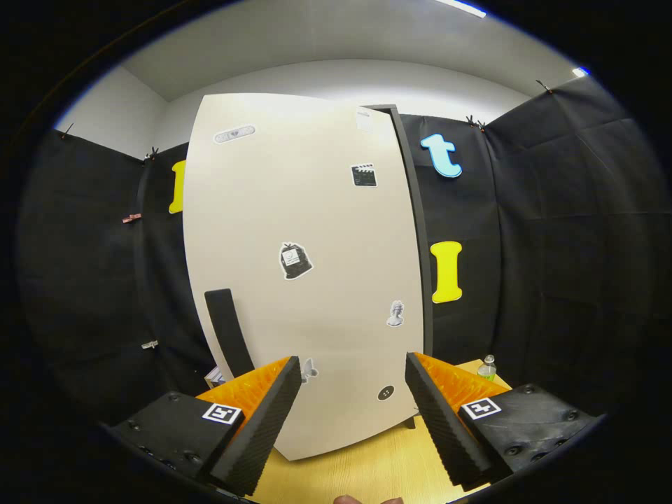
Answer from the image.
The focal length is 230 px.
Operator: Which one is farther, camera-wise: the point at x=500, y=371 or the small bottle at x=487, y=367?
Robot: the point at x=500, y=371
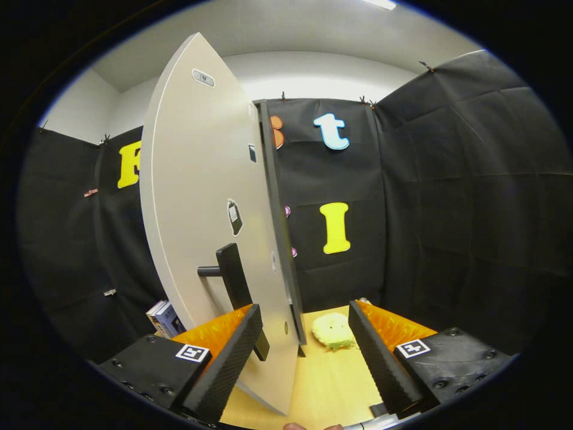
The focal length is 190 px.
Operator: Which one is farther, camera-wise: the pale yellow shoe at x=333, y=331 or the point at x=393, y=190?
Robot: the point at x=393, y=190
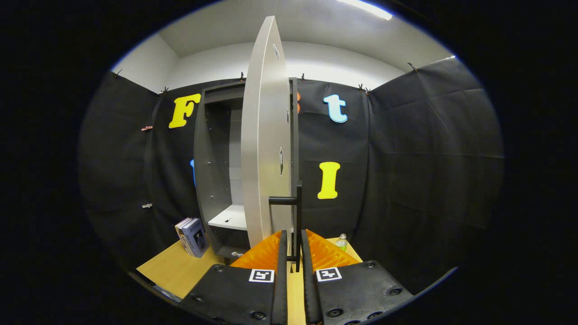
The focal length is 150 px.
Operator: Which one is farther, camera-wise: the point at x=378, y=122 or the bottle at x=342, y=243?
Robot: the point at x=378, y=122
